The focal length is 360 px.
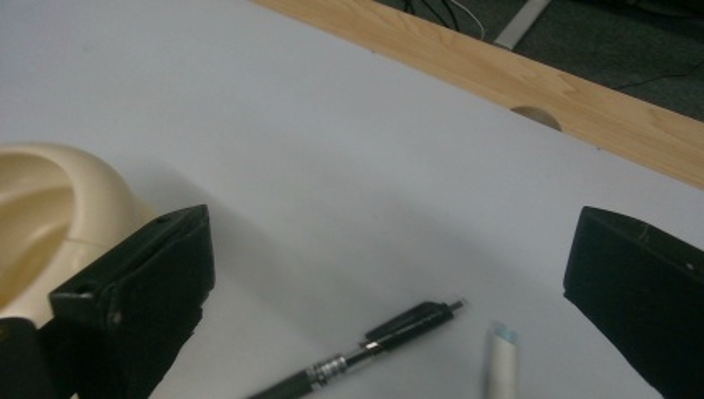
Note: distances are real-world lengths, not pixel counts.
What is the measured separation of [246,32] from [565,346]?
35.7cm

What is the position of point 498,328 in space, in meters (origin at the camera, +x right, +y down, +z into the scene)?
(0.085, 0.074, 0.206)

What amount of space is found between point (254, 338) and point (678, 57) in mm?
1684

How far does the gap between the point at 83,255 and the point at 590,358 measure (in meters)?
0.25

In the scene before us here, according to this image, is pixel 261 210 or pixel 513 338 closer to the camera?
pixel 513 338

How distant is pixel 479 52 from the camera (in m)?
0.36

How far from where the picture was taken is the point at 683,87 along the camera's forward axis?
1.18 meters

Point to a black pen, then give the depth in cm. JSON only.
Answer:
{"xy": [366, 349], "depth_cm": 19.4}

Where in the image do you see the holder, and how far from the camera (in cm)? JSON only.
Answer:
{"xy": [52, 218], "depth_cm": 19.0}

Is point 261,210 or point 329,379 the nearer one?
point 329,379

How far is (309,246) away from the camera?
233 millimetres

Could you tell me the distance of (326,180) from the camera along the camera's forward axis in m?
0.26

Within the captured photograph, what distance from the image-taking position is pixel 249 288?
219 millimetres

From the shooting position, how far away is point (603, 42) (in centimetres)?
129.5

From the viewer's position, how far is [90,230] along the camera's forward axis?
0.13 meters

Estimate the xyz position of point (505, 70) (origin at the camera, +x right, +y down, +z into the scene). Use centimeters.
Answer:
(14.8, -12.3, 34.4)

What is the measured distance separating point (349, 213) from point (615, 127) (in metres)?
0.25

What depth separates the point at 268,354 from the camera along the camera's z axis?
0.20 m

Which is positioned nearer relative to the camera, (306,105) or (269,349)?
(269,349)
